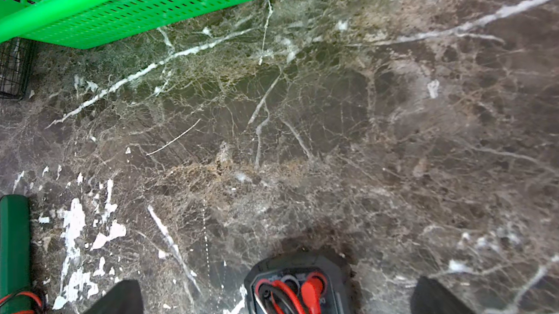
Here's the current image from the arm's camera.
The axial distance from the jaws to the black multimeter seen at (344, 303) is 4.3 centimeters.
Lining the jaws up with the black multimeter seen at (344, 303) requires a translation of 3.8 centimeters to the right and 6.6 centimeters down.
